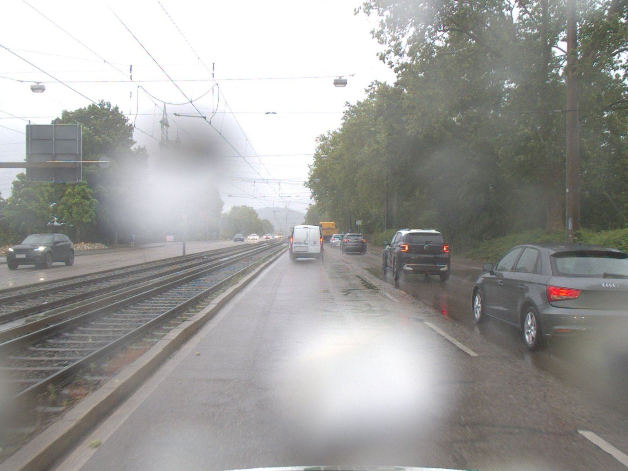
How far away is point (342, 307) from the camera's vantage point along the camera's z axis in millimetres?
12586

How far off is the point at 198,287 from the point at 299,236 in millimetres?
12221

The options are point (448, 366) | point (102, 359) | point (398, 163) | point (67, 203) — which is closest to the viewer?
point (448, 366)

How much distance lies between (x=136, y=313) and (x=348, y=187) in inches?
2501

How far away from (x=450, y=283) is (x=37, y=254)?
20864 millimetres

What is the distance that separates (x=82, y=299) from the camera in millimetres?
16113

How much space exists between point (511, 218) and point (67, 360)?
2812 centimetres

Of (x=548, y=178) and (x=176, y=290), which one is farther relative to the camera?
(x=548, y=178)

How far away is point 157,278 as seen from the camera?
23.9 m

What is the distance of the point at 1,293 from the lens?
56.8ft

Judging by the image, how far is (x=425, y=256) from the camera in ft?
63.6

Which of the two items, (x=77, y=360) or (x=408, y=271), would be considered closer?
(x=77, y=360)

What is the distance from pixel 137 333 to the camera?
10.3m

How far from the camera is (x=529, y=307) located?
7.85 meters

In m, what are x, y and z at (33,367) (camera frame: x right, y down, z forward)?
(-3.57, 1.60, 8.12)

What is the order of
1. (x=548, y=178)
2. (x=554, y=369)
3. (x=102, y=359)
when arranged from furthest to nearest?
1. (x=548, y=178)
2. (x=102, y=359)
3. (x=554, y=369)

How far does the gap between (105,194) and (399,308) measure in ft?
202

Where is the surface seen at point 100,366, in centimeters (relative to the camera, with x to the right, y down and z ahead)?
(-269, 158, 803)

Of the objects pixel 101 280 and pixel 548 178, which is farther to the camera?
pixel 548 178

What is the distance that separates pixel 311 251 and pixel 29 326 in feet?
68.1

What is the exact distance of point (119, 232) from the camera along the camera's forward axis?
7672cm

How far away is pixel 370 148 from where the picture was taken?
60.8 meters

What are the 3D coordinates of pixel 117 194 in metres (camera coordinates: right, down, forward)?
(-21.45, -4.28, 69.46)
